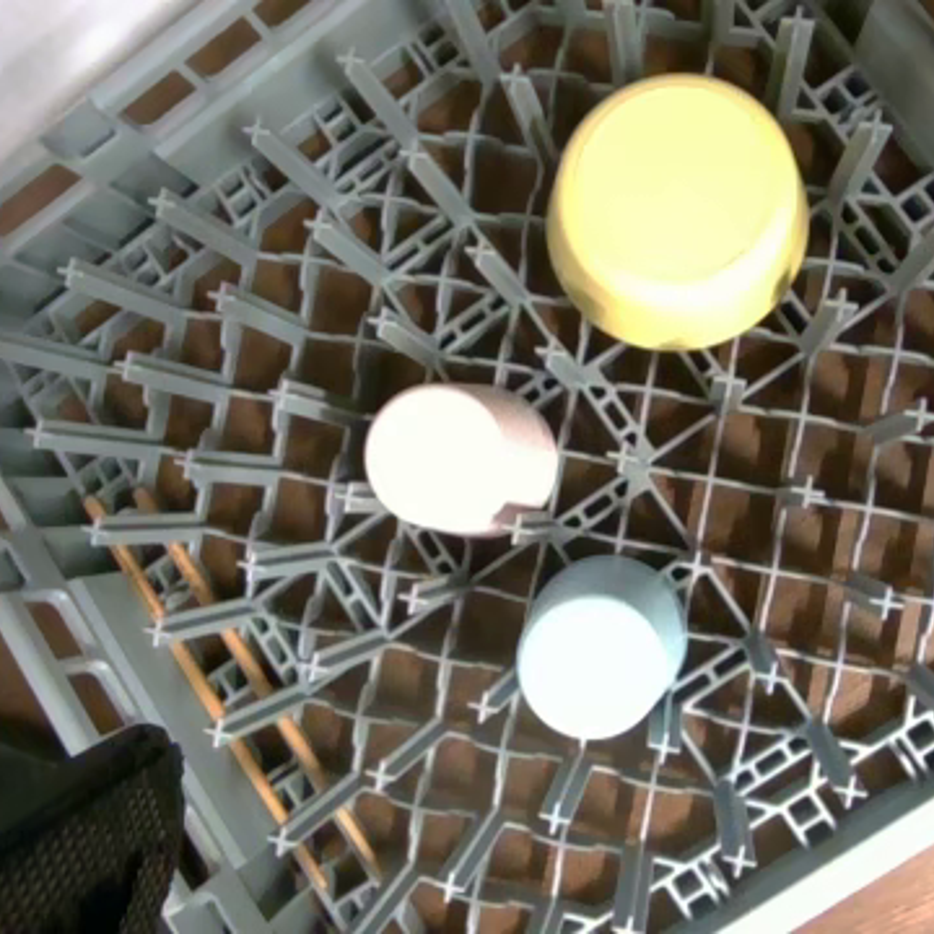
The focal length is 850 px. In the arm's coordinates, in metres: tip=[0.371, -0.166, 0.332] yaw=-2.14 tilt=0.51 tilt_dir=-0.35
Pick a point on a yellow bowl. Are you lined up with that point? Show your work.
Yellow bowl: at (678, 208)
Spot straight below the gripper: (654, 590)
Error right in the picture ≈ 0.010 m
Error up in the picture ≈ 0.157 m
Picture right, in the arm's axes = (cos(yaw), sin(yaw)) = (cos(-2.14), sin(-2.14)) = (-0.539, -0.842)
Picture up, in the arm's axes = (-sin(yaw), cos(yaw)) = (0.842, -0.539)
Move = error right × picture right + error up × picture up = 0.010 × (-0.539, -0.842) + 0.157 × (0.842, -0.539) = (0.127, -0.093) m
New position = tip + move = (0.371, -0.166) + (0.127, -0.093) = (0.498, -0.259) m
Distance to move = √(0.127² + (-0.093)²) = 0.157 m
Lined up (within 0.02 m)? 0.157 ≥ 0.02, so no
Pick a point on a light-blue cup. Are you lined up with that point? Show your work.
Light-blue cup: at (603, 639)
Spot straight below the gripper: (654, 590)
Error right in the picture ≈ -0.019 m
Error up in the picture ≈ -0.017 m
Picture right, in the arm's axes = (cos(yaw), sin(yaw)) = (cos(-2.14), sin(-2.14)) = (-0.539, -0.842)
Picture up, in the arm's axes = (-sin(yaw), cos(yaw)) = (0.842, -0.539)
Move = error right × picture right + error up × picture up = -0.019 × (-0.539, -0.842) + (-0.017) × (0.842, -0.539) = (-0.004, 0.025) m
New position = tip + move = (0.371, -0.166) + (-0.004, 0.025) = (0.367, -0.141) m
Distance to move = √((-0.004)² + 0.025²) = 0.025 m
Lined up (within 0.02 m)? 0.025 ≥ 0.02, so no
